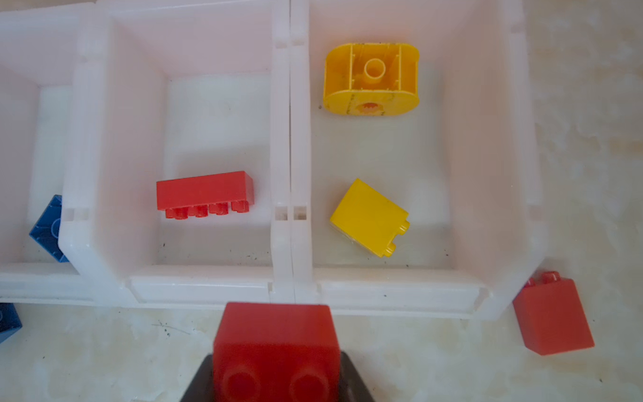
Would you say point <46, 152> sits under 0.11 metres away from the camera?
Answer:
Nope.
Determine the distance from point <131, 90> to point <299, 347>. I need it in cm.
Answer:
Close to 19.7 centimetres.
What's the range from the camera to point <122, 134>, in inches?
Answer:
Close to 7.2 inches.
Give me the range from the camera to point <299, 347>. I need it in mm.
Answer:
The depth is 78 millimetres.
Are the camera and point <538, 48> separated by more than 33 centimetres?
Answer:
Nope.
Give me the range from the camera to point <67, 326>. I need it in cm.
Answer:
About 22.8 centimetres from the camera.
